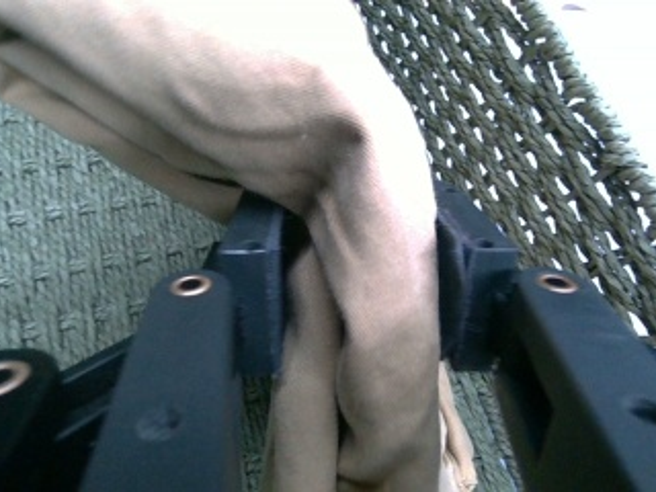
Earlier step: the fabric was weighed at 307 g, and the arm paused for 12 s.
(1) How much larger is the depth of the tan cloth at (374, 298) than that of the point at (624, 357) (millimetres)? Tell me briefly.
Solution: Just about 21 mm.
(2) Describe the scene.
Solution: A black two-fingered gripper holds a bunched piece of tan fabric between its fingertips. Behind it is a green woven surface with an open weave in places. The upper right corner of the view is bright white.
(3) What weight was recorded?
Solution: The recorded weight was 307 g.
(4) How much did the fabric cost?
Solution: I can't tell the fabric's price from a photo.
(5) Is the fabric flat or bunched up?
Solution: Bunched up, with folds
